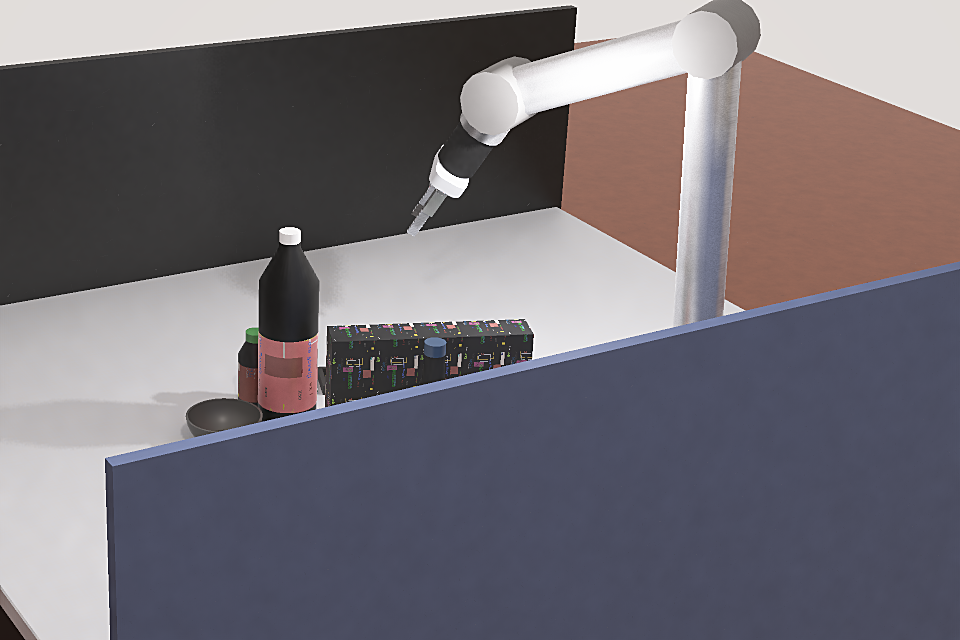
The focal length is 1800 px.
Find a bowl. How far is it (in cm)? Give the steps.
Pixel: (221, 415)
Edge pixels: (187, 421), (256, 406)
Apparent size = √((256 - 187)² + (421 - 406)²) = 71 px
Real size ≈ 10.4 cm
Depth = focal length × real size / apparent size = 1800 × 10.4 / 71 = 263.7 cm
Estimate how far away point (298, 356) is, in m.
2.630
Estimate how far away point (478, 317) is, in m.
3.125
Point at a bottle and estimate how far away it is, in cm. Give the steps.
Pixel: (288, 331)
Edge pixels: (258, 324), (317, 324)
Apparent size = 317 - 258 = 59 px
Real size ≈ 8.5 cm
Depth = focal length × real size / apparent size = 1800 × 8.5 / 59 = 259.3 cm
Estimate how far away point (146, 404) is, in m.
2.750
